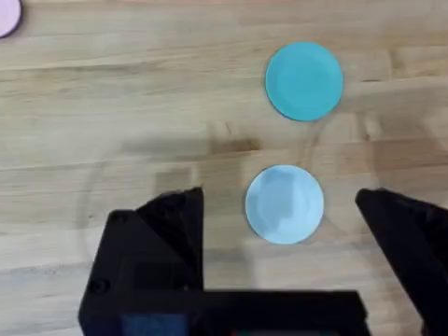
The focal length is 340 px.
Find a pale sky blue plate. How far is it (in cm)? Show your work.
Pixel: (283, 204)
Edges: (244, 204), (324, 204)
Span in the image = 324 − 244 = 80 px
Actual span ≈ 11.6 cm
Distance = focal length × actual span ÷ span in the image = 340 × 11.6 ÷ 80 = 49.3 cm
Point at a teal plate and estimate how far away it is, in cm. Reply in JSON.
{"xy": [304, 79], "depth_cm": 49.7}
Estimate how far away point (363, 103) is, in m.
0.507
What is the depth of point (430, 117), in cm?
51.4
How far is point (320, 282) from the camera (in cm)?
50.3
